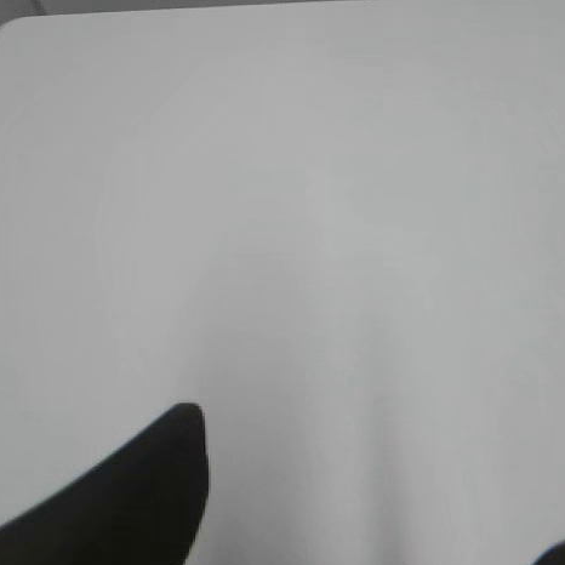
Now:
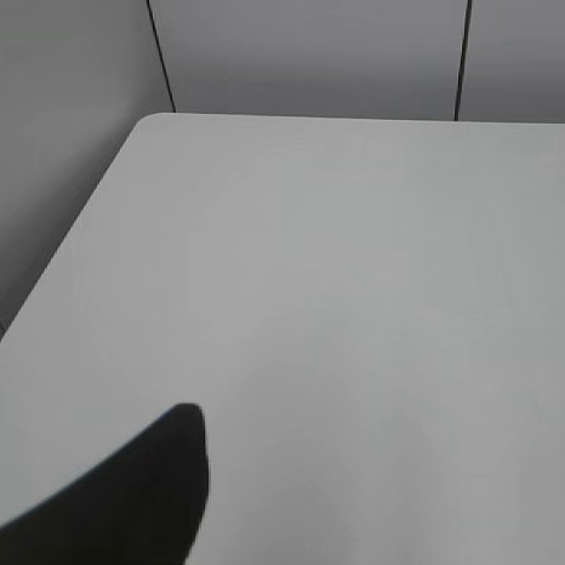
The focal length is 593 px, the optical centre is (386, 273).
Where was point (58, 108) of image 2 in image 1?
out of view
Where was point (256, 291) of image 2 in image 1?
[163, 224]
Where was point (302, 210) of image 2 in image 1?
[206, 122]
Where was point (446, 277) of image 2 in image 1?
[375, 184]
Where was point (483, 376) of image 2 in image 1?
[421, 291]
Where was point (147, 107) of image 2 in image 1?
[10, 10]
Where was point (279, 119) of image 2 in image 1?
[168, 11]
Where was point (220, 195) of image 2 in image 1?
[108, 113]
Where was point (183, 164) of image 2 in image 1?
[60, 78]
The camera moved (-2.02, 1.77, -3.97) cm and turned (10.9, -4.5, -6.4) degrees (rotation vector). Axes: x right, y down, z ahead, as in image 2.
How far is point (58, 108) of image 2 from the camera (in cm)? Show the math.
Same point in image 1: out of view, so can't triangulate
Depth by eye ≈ 55.2 cm
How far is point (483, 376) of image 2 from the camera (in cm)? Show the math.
Same point in image 1: (421, 291)
Lens distortion: small
Corrected for the turn = (421, 291) rotated by (-10.9, 4.5, 6.4) degrees = (461, 413)
Shift in y = 413 − 376 = 37 px
Pixels from centre = 413 − 273 = 140 px
Depth = (focal length × move down − pixels from centre × move ahead) / shift = (593 × 1.77 − 140 × (-3.97)) / 37 = (1049.61 − (-555.8)) / 37 = 1605.41 / 37 = 43.4 cm
